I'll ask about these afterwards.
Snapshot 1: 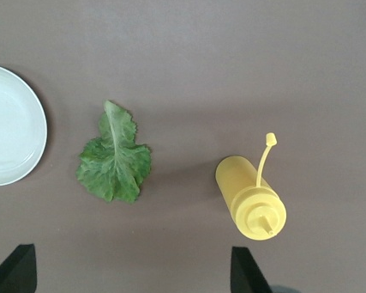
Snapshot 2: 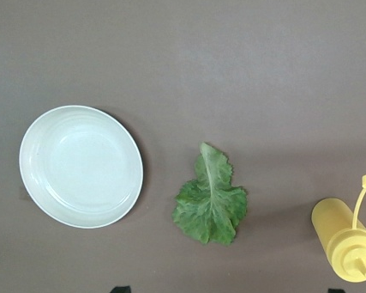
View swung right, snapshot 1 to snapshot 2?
no
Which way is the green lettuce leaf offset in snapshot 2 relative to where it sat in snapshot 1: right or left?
right
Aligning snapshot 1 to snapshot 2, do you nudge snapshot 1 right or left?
right
